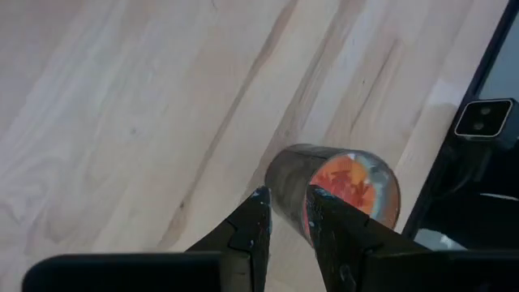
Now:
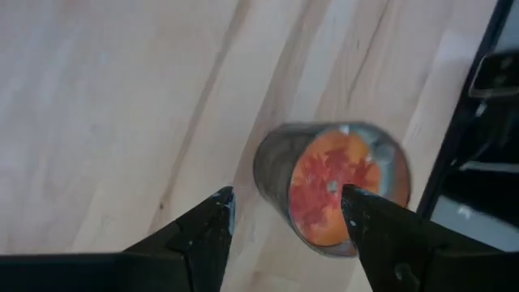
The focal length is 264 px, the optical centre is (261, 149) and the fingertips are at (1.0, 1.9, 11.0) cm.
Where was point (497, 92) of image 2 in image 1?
[474, 139]
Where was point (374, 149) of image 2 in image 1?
[372, 174]
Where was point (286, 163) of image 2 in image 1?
[301, 178]
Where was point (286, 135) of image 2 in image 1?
[300, 155]
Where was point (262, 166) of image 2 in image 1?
[275, 180]
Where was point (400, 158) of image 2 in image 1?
[393, 184]
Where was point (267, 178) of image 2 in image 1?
[280, 191]
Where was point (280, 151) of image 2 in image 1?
[295, 168]
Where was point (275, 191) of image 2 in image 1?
[288, 201]
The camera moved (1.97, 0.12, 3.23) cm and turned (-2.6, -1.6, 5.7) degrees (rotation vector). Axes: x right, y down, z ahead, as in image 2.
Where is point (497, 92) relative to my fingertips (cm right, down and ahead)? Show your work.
In image 1: (474, 139)
Lens distortion: small, but the parallax is too slight for a reliable depth
Estimated depth ≈ 22.9 cm
Right of the camera ≈ 20.8 cm
Down from the camera ≈ -5.0 cm
Offset = (right, down, depth) - fingertips = (20.8, -5.0, 22.9) - (1.0, 1.9, 11.0) = (19.8, -6.9, 11.9) cm
Would closing now pinch that exact spot? no
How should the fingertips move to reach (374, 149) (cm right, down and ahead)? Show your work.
In image 1: (372, 174)
Lens distortion: small
Corrected for the turn = (372, 174) rotated by (2.6, 1.6, -5.7) degrees = (382, 151)
Disparity in x = 382 - 374 = 8 px, too small to triangulate
Estimated depth ≈ 15.0 cm
Right of the camera = (x - centre x) × depth / focal length = (374 - 261) × 15.0 / 264 = 6.4 cm
Down from the camera = (y - centre y) × depth / focal length = (149 - 149) × 15.0 / 264 = 0.0 cm
Offset = (right, down, depth) - fingertips = (6.4, 0.0, 15.0) - (1.0, 1.9, 11.0) = (5.4, -1.9, 4.0) cm
Would closing now pinch that exact spot? no
